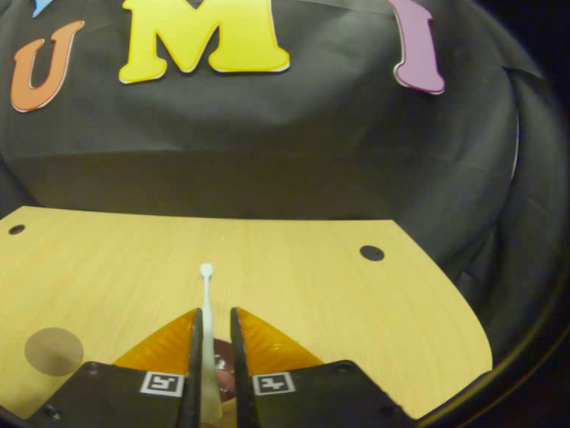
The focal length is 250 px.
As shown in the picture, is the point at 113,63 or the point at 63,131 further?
the point at 63,131

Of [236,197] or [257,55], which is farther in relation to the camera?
[236,197]

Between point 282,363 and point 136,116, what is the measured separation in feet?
1.649

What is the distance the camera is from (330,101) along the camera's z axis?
0.402 metres

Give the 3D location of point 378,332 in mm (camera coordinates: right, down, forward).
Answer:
(141, 178, 275)

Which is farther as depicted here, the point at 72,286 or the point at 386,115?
the point at 386,115

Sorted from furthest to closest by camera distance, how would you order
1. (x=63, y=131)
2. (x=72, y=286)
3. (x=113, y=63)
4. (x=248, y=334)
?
1. (x=63, y=131)
2. (x=113, y=63)
3. (x=72, y=286)
4. (x=248, y=334)

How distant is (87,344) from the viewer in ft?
0.565

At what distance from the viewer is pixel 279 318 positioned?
28.9cm

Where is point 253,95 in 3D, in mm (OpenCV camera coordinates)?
(-45, -243, 387)

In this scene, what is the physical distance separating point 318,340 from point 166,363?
0.781 feet

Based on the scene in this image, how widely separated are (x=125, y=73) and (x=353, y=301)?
62.5 cm

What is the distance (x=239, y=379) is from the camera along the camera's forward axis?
66 mm

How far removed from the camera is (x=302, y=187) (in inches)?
19.79

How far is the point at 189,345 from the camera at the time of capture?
0.089m

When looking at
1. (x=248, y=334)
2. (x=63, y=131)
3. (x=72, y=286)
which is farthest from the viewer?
(x=63, y=131)

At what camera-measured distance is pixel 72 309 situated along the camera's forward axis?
208 mm

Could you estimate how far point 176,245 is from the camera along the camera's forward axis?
1.325ft

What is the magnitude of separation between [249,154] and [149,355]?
1.385 ft

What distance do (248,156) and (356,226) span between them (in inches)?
11.83

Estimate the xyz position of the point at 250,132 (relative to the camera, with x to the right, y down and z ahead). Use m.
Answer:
(-0.058, -0.171, 0.422)

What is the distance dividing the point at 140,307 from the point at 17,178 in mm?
626

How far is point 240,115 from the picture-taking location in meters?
0.403
